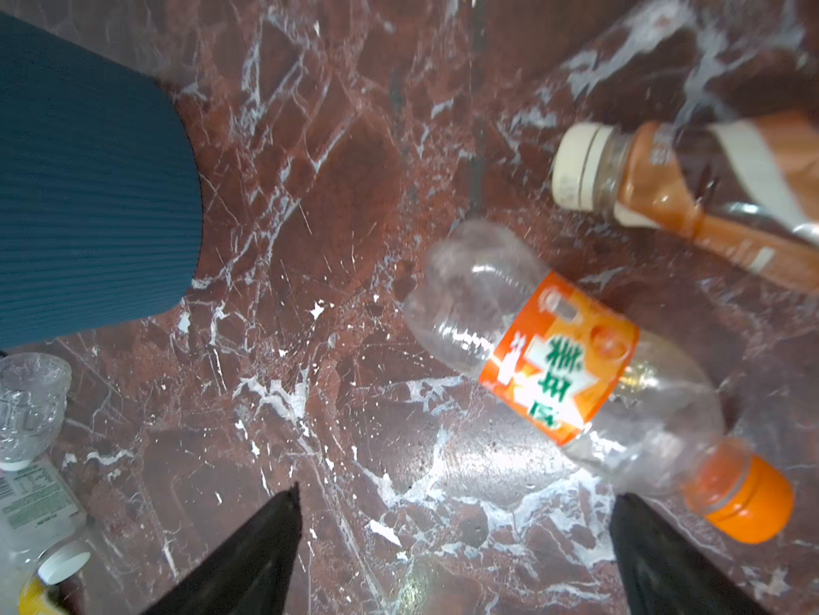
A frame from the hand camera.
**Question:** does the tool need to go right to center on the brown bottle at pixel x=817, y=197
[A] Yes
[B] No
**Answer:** [A] Yes

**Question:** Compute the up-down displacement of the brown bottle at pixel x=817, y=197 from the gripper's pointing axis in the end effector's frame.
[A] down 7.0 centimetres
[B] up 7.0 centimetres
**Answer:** [B] up 7.0 centimetres

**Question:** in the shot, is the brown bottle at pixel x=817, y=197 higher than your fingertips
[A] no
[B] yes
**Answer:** [B] yes

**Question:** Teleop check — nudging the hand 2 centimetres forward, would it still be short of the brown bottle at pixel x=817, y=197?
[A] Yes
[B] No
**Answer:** [A] Yes

